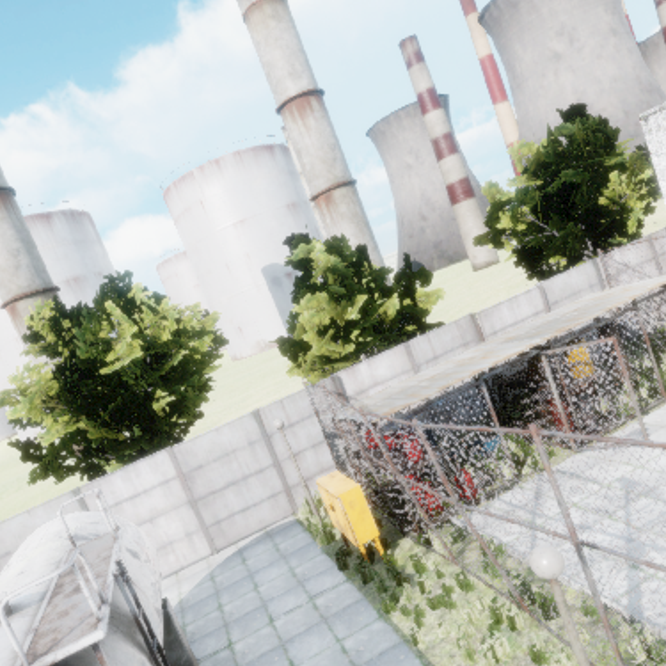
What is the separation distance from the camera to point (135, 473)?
56.1 ft

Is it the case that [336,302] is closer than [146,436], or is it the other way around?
[146,436]

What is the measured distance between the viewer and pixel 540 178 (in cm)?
2604

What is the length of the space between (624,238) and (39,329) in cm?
2320

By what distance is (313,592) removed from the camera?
1299 cm

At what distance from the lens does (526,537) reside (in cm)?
1208

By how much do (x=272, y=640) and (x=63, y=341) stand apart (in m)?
13.0

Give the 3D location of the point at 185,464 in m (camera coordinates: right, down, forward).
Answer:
(-4.62, 4.15, 17.44)

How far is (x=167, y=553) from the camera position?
56.7 ft

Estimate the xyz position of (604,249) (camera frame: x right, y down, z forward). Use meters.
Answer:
(11.36, -3.41, 24.31)

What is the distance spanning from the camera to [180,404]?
20.0 m

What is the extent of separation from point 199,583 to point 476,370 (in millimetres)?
9908

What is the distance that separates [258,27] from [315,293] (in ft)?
183

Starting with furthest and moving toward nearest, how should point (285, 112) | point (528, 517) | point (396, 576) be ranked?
point (285, 112), point (528, 517), point (396, 576)

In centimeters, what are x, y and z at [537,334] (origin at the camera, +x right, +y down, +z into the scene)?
(570, 10, 1605)

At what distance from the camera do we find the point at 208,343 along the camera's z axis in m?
22.6

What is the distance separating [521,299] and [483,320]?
5.78 ft

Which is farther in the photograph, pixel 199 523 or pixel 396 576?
pixel 199 523

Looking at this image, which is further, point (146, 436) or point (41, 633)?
point (146, 436)

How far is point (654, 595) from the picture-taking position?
9.04 m

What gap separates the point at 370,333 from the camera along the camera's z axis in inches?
802

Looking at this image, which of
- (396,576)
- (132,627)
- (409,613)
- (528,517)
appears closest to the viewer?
(132,627)

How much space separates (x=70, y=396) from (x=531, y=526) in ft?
55.1
